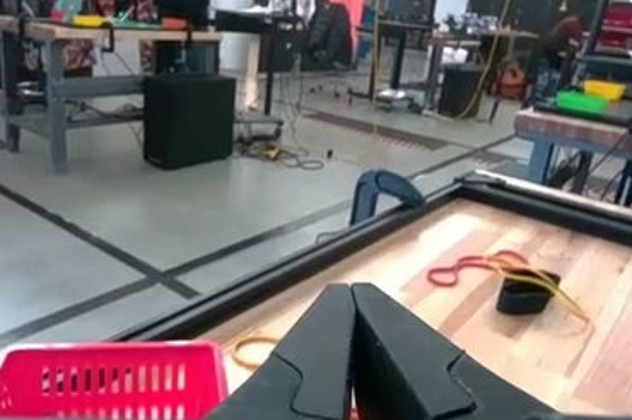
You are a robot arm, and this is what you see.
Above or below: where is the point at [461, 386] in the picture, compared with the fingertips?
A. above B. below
B
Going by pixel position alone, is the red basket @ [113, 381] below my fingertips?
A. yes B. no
A
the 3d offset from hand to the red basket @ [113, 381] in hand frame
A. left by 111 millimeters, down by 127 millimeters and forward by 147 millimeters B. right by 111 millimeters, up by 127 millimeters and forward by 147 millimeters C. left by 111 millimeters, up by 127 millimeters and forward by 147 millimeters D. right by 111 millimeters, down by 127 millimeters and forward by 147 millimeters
A
